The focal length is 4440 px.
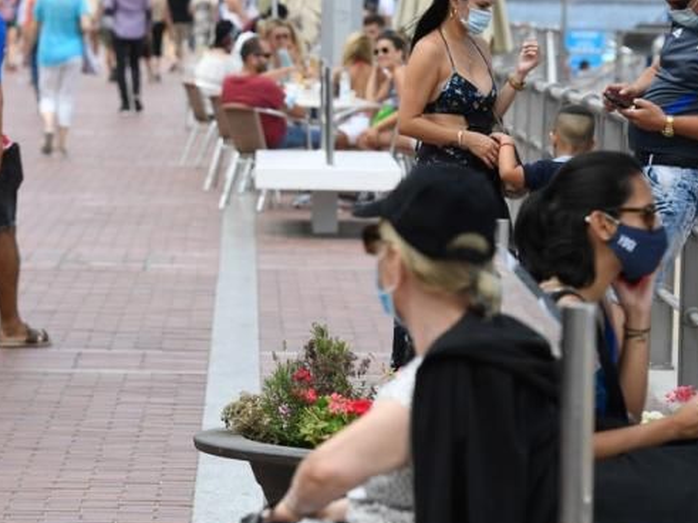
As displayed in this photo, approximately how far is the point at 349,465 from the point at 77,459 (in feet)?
28.0

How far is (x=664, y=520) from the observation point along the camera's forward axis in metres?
8.02

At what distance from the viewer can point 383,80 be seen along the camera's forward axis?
1344 inches

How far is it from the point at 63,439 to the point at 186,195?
19271mm

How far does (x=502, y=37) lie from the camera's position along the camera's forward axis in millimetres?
34703

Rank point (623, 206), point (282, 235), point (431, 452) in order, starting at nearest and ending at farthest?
point (431, 452), point (623, 206), point (282, 235)

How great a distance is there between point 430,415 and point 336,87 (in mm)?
29631

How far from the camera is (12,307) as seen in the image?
65.8ft

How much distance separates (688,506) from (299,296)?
15.4 metres

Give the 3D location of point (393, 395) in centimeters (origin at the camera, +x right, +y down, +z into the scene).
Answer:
(7, 21, 696)

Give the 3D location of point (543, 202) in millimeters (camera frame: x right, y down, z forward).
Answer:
(372, -113, 8505)

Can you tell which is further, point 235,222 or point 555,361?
point 235,222

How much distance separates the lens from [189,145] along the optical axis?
42.9m

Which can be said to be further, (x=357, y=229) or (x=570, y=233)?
(x=357, y=229)

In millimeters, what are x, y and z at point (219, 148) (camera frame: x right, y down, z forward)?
(-1101, -962, 37837)

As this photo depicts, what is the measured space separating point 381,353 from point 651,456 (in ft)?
36.4

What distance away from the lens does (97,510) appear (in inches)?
541

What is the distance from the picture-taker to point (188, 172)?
39529 mm

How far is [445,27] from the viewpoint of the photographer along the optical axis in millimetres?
15320

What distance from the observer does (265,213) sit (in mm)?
32652

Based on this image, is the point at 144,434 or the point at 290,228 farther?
the point at 290,228

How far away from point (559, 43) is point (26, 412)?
29.8 metres

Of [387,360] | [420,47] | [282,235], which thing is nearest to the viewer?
[420,47]
